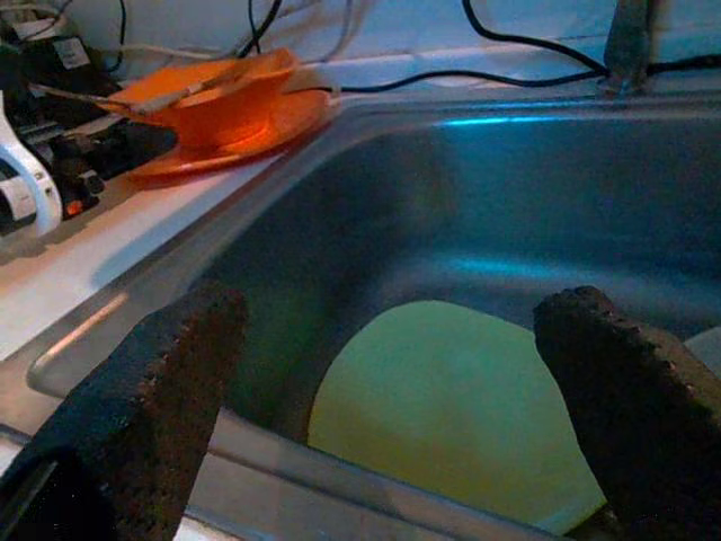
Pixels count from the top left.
Let me check the distance from the surface at 237,433 to the surface at 632,283. Use cm.
approx. 37 cm
Judging by depth only, is the surface at 61,154 nearer to the viewer than the surface at 256,98? Return a boolean.
true
Which is nearest the camera out of the surface at 34,152 and the green plate seen at 450,395?
the surface at 34,152
Need the farther of the surface at 237,433 and the surface at 632,283 from the camera.
the surface at 632,283
Taking the surface at 681,386 as the reference, how far behind it is the surface at 394,193 in depth, in cm?
approx. 36 cm
Please compute the straight-line distance between the surface at 61,154 and the green plate seen at 450,395. Use cm.
approx. 31 cm
